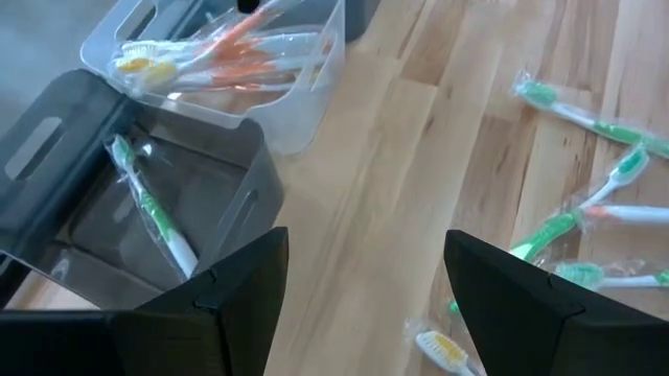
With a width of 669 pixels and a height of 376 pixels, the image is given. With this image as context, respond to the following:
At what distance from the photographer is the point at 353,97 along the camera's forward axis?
0.318m

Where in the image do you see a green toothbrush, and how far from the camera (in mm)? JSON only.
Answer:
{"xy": [152, 209], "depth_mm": 282}

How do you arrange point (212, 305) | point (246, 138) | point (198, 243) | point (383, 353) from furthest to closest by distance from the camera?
point (198, 243), point (246, 138), point (383, 353), point (212, 305)

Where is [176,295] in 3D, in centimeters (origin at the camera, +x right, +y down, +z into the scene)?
(-3.1, 2.0, 6.5)

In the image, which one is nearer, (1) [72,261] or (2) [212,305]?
(2) [212,305]

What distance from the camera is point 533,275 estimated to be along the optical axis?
0.242ft

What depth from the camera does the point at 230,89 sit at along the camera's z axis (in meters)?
0.320

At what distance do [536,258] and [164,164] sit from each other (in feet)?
1.039

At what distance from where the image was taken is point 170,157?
12.33 inches

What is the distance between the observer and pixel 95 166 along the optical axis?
308 millimetres

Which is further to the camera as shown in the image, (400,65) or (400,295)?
(400,65)

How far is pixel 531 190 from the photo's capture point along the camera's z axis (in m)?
0.258

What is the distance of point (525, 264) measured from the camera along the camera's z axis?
80 millimetres

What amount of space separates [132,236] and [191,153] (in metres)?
0.088

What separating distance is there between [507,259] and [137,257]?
28.9 centimetres

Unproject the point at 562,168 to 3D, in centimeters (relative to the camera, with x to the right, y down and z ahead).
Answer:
(17.6, -1.8, 26.2)

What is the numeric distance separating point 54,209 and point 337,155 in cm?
24.8

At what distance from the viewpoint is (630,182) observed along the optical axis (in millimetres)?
247
